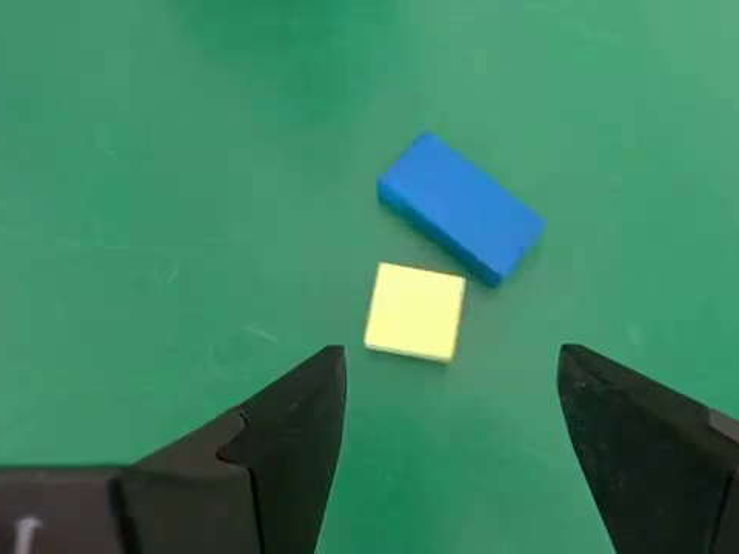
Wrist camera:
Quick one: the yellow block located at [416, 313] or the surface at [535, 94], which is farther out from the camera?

surface at [535, 94]

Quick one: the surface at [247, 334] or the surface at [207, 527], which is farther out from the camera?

surface at [247, 334]

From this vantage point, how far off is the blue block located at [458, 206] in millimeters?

183

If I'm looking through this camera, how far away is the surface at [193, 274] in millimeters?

193

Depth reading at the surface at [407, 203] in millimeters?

184

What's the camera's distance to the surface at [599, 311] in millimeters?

183

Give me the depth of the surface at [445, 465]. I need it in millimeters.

172

